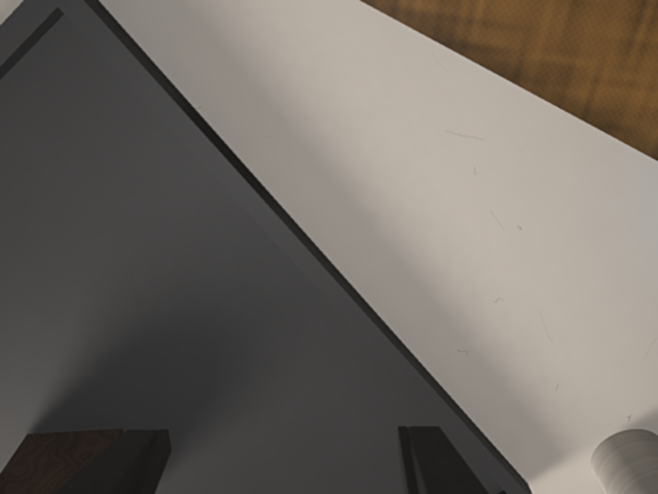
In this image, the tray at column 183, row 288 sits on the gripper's left.
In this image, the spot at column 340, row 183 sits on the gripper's right.
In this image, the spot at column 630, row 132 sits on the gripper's right.
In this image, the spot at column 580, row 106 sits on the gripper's right.
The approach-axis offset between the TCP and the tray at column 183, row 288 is 11.3 centimeters.
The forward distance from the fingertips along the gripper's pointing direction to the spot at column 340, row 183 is 11.6 centimeters.
